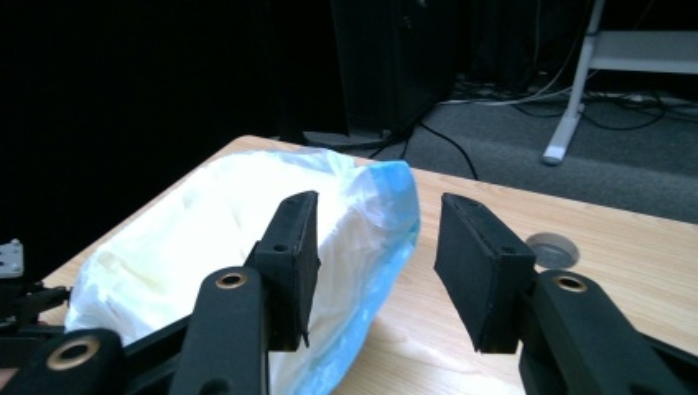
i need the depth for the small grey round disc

~0.36 m

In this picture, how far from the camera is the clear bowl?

not in frame

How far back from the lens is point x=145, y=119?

~1.06 m

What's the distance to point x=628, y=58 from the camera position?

~1.39 m

